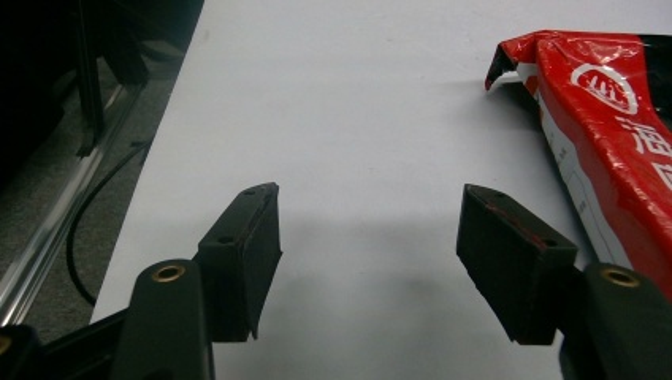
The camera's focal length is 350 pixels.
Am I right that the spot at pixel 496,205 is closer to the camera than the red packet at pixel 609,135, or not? Yes.
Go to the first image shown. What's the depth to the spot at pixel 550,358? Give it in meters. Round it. Looks like 0.10 m.
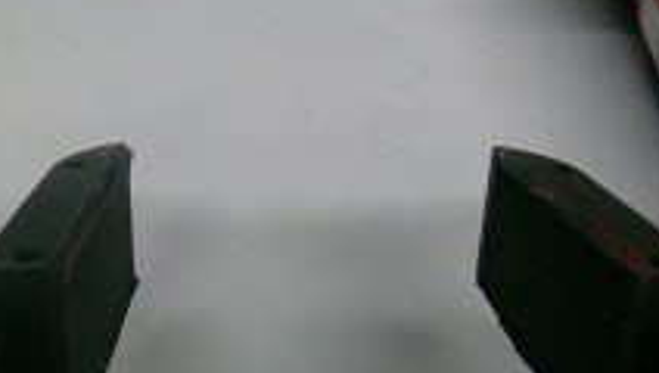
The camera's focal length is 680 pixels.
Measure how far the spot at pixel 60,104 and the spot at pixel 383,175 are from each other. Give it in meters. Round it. 0.07 m
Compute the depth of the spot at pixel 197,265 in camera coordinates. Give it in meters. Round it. Around 0.13 m.
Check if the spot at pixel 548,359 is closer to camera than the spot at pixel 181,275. Yes.
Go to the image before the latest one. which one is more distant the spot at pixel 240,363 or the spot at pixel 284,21 The spot at pixel 284,21 is the more distant one.
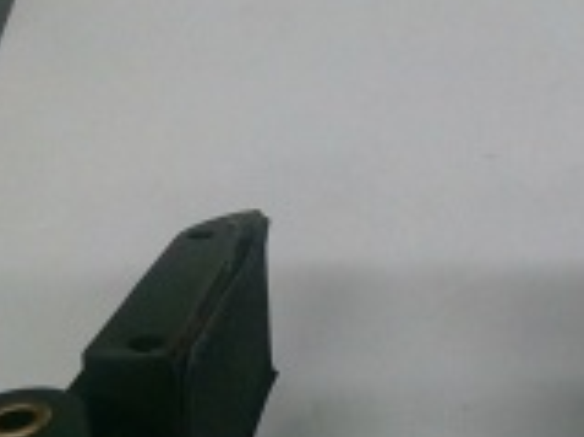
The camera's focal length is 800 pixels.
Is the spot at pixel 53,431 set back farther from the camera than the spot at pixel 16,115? No.
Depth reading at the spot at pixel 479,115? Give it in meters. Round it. I'd say 0.15 m.
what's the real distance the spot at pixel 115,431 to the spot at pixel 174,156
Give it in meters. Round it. Roughly 0.09 m in a straight line.
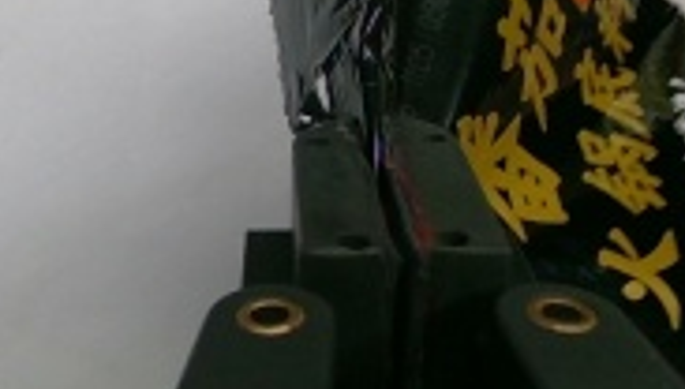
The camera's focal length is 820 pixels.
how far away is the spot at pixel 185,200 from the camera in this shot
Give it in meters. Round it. That's 0.21 m.
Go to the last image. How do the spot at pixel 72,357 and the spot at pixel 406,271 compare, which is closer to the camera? The spot at pixel 406,271 is closer to the camera.
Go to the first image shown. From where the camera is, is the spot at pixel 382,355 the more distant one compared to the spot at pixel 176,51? No.
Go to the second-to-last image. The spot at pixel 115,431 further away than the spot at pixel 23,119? No.
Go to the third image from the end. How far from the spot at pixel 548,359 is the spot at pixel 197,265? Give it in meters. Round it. approx 0.07 m
